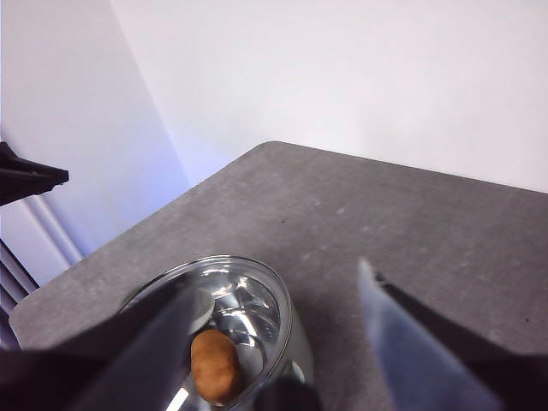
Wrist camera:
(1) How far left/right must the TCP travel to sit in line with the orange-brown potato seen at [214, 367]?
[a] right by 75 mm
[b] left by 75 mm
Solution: b
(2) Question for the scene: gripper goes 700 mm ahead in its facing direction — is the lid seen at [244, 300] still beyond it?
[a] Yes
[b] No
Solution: b
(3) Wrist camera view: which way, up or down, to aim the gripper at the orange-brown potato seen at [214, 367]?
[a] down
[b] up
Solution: a
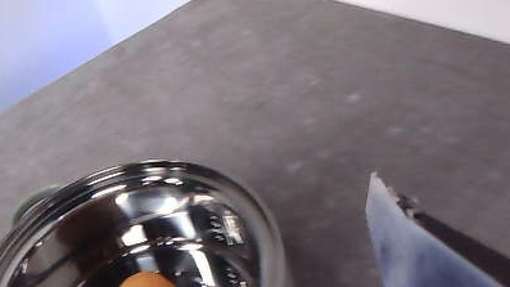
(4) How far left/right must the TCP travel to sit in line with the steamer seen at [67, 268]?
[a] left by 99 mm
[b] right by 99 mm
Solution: a
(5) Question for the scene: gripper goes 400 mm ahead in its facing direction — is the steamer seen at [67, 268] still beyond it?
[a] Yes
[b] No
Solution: b
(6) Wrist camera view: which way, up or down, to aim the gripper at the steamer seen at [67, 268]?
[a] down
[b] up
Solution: a
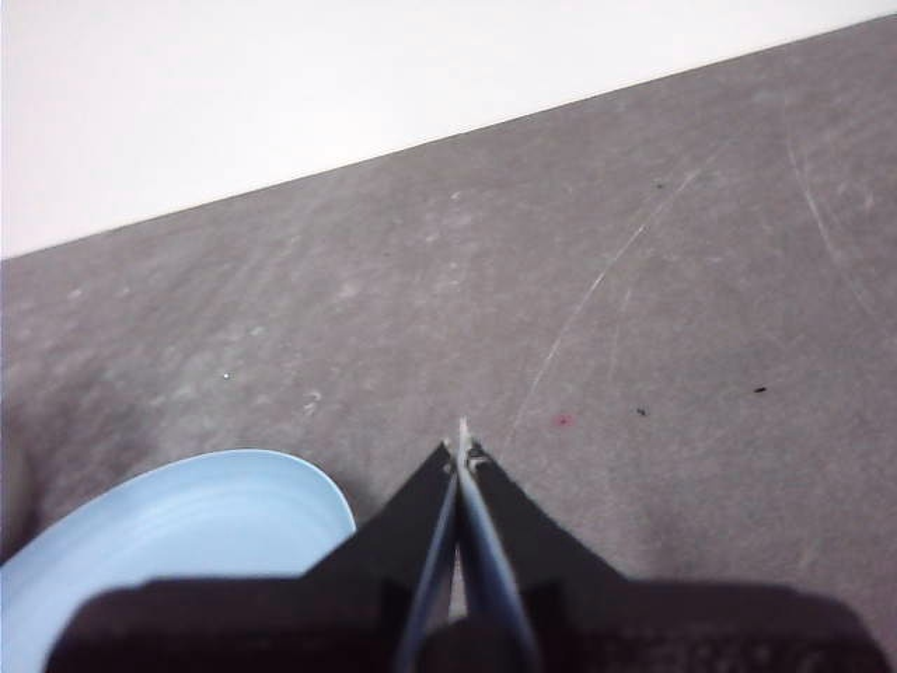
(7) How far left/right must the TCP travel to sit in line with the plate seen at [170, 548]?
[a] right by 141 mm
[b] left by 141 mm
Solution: b
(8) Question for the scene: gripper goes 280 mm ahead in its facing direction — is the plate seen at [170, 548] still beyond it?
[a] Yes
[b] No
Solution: b
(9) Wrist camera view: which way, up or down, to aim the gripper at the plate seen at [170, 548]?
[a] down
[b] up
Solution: a
